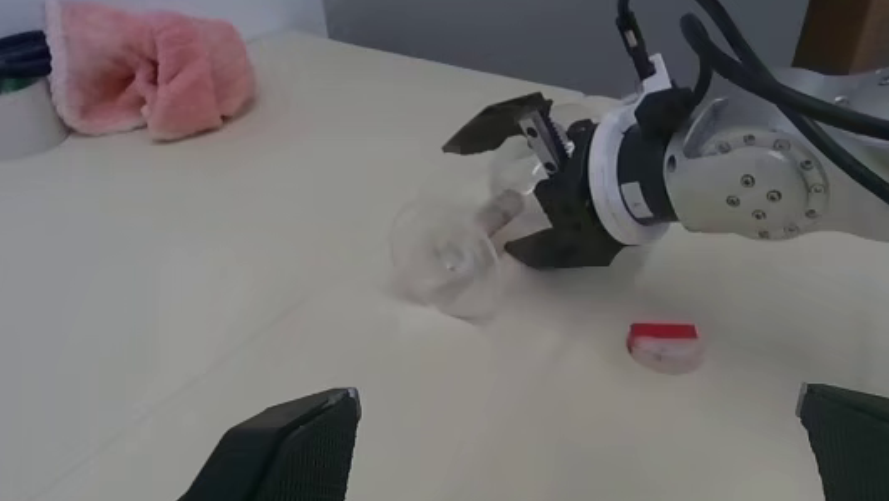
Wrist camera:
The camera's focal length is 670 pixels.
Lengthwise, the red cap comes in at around 0.037 m.
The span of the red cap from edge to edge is 0.025 m.
